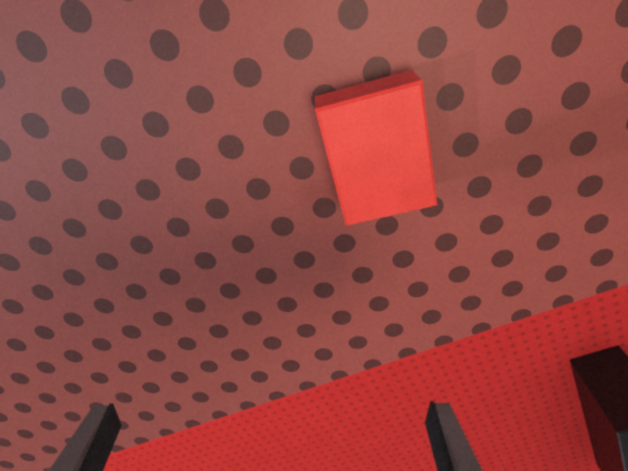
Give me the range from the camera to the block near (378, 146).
Approximately 16.3cm.

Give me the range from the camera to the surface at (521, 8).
Approximately 15.5cm.

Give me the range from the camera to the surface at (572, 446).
Approximately 149.1cm.

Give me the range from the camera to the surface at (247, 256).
Approximately 21.8cm.

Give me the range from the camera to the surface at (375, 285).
Approximately 22.8cm.

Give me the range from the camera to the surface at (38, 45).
Approximately 16.2cm.

